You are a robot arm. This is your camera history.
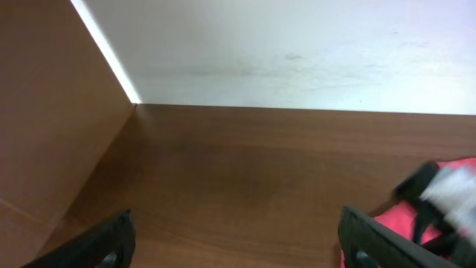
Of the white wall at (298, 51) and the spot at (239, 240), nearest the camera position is the spot at (239, 240).
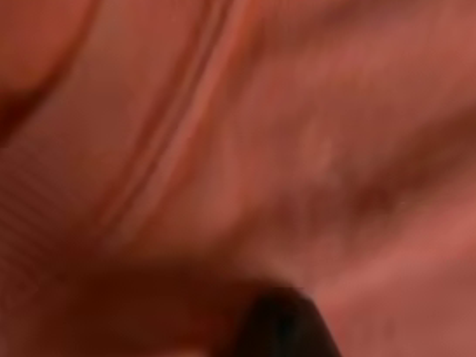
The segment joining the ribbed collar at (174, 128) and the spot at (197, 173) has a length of 0.009 m.
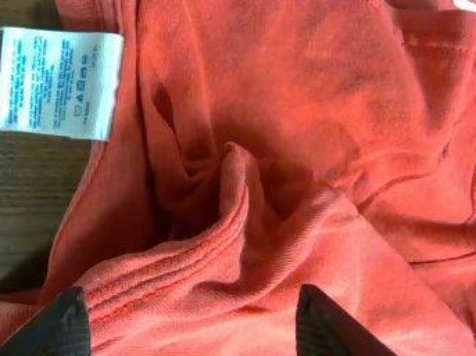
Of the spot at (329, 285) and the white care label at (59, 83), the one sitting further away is the spot at (329, 285).
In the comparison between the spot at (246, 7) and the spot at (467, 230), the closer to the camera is the spot at (246, 7).
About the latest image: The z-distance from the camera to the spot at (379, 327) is 0.195 m.
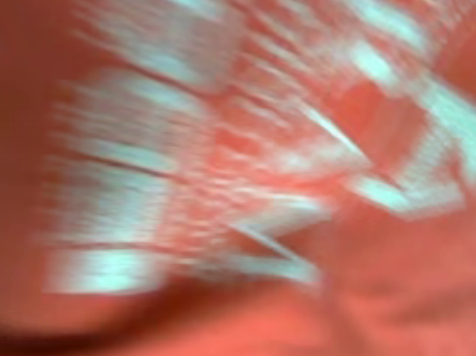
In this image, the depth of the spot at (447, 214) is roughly 0.199 m.
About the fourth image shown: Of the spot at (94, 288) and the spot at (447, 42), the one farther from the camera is the spot at (94, 288).
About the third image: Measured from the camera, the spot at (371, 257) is 0.189 m away.
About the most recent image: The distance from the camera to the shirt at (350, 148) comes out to 0.184 m.
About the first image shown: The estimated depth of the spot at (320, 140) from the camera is 0.624 m.
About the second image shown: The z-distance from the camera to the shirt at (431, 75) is 0.100 m.
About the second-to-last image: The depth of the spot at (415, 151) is 0.191 m.
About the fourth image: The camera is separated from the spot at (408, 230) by 0.201 m.
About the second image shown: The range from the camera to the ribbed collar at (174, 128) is 0.097 m.
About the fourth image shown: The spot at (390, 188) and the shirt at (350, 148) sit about 0.021 m from each other.
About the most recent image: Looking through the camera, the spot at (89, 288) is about 0.210 m away.
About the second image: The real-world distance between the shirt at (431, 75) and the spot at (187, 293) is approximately 0.058 m.
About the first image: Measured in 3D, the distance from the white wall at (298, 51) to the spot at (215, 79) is 0.243 m.
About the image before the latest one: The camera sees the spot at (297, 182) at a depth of 0.176 m.
